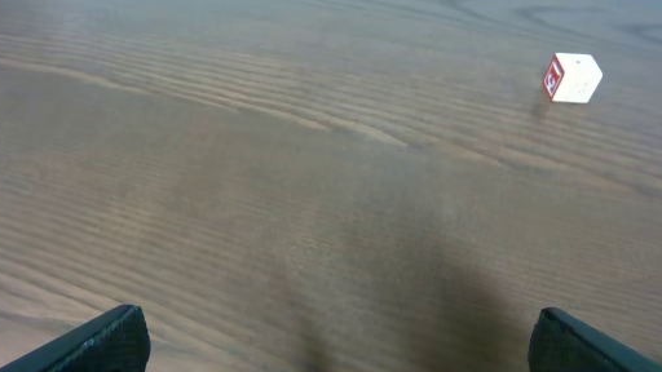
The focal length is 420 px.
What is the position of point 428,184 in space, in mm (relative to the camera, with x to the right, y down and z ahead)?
(67, -1, 287)

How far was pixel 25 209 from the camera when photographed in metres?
0.27

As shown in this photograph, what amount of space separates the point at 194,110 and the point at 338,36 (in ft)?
0.54

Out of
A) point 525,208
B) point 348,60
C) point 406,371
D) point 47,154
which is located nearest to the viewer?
point 406,371

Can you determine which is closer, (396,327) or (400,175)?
(396,327)

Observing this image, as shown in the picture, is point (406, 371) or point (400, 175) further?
point (400, 175)

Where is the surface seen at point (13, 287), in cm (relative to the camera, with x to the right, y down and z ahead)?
(-17.5, 5.6, 23.2)

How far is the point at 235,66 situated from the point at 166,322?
0.24 meters

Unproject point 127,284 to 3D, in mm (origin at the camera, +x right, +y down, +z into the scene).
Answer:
(-113, 55, 234)

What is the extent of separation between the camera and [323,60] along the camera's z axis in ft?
1.26

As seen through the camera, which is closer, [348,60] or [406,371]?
[406,371]

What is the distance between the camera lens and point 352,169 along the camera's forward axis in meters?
0.29

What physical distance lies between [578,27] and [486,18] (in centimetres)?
9.6

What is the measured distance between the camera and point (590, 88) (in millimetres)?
339

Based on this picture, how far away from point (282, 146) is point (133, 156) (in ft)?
0.34

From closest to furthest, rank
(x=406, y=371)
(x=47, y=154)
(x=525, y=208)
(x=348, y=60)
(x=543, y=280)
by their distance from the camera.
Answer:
(x=406, y=371), (x=543, y=280), (x=525, y=208), (x=47, y=154), (x=348, y=60)

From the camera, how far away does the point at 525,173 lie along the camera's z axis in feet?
0.97

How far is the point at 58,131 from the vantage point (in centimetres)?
31.5

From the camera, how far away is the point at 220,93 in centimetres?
34.8

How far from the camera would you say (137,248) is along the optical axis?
9.83 inches

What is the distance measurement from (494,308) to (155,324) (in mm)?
181

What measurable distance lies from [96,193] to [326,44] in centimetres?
24.1

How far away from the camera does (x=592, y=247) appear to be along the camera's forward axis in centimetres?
25.5
